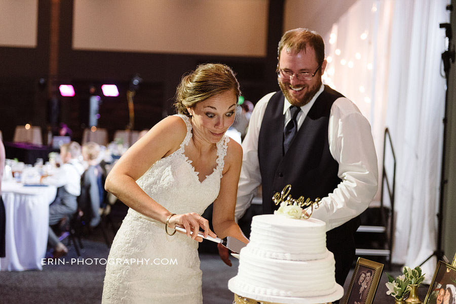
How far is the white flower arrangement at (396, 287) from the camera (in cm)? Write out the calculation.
Edges: (399, 275), (399, 300)
Physical size ≈ 8.1 cm
Apparent size = 300 - 275 = 25 px
Focal length ≈ 480 px
Distance from the camera = focal length × physical size / apparent size = 480 × 8.1 / 25 = 155.5 cm
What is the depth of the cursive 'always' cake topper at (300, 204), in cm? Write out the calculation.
Edges: (272, 200), (320, 200)
Physical size ≈ 13.8 cm
Apparent size = 320 - 272 = 48 px
Distance from the camera = focal length × physical size / apparent size = 480 × 13.8 / 48 = 138.0 cm
